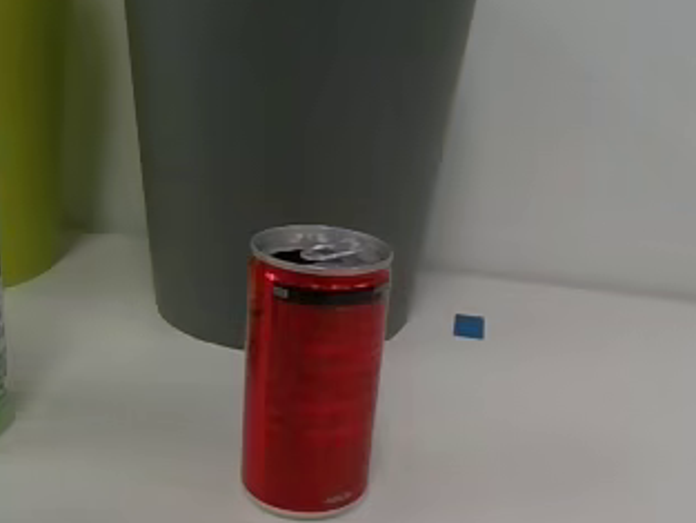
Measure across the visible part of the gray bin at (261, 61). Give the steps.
True size ≈ 16.4 cm
Opposite edges: (136, 103), (440, 145)
Size in pixels = √((440 − 136)² + (145 − 103)²) = 307 px
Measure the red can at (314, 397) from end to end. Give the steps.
True size ≈ 11.2 cm
Opposite edges: (310, 516), (321, 229)
Size in pixels = √((321 − 310)² + (516 − 229)²) = 287 px
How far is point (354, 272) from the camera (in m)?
0.31
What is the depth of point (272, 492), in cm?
34.0
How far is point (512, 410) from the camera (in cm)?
45.4
